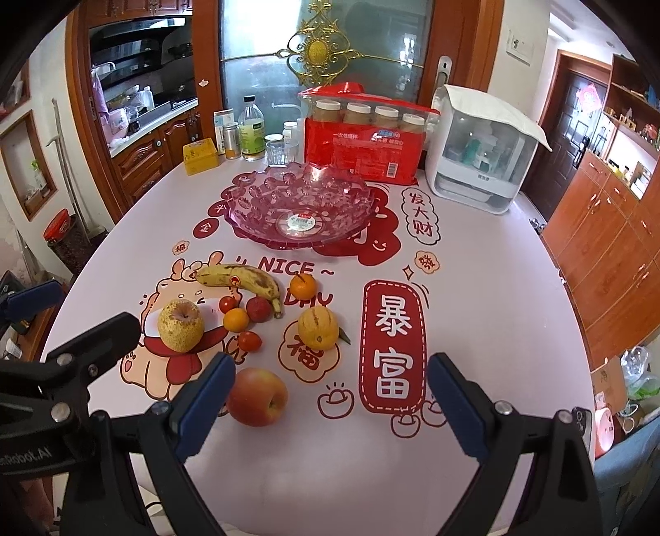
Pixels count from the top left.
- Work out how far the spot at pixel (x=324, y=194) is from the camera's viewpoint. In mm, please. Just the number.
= 498
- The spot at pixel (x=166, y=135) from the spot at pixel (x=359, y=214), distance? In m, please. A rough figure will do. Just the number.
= 1.64
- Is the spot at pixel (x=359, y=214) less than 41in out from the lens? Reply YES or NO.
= YES
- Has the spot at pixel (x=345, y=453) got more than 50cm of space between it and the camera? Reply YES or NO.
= NO
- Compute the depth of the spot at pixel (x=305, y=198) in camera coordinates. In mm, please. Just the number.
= 505
